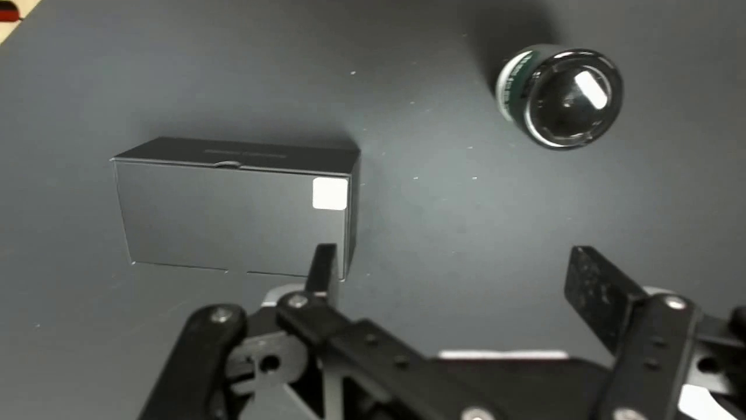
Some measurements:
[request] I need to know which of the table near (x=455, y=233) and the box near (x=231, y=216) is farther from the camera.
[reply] The table is more distant.
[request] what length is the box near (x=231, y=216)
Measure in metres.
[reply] Roughly 0.204 metres.
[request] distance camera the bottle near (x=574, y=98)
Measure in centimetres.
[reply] Roughly 25.4 centimetres.
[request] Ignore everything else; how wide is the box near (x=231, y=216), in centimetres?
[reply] About 12.0 centimetres.
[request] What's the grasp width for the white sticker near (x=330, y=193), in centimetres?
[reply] 2.9 centimetres wide.
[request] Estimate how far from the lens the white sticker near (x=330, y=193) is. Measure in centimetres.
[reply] Approximately 35.0 centimetres.
